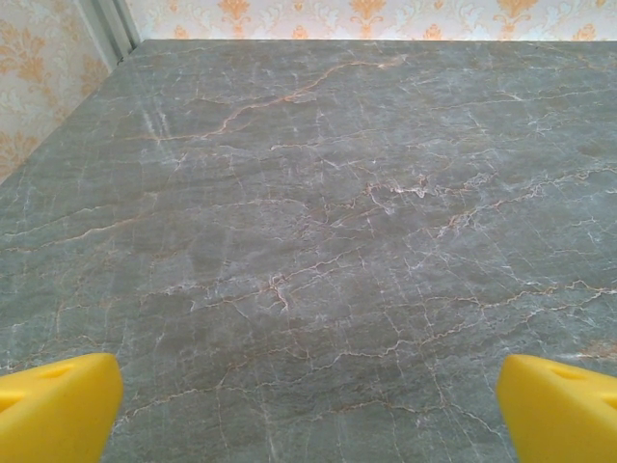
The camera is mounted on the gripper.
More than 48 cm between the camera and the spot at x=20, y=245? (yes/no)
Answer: no
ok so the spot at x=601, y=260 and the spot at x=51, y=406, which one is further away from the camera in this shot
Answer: spot at x=601, y=260
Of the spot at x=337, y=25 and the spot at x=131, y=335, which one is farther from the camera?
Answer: spot at x=337, y=25
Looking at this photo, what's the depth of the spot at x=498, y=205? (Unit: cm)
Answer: 22.6
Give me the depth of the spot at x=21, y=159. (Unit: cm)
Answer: 35.4
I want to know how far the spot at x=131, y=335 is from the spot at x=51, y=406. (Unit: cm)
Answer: 12.6
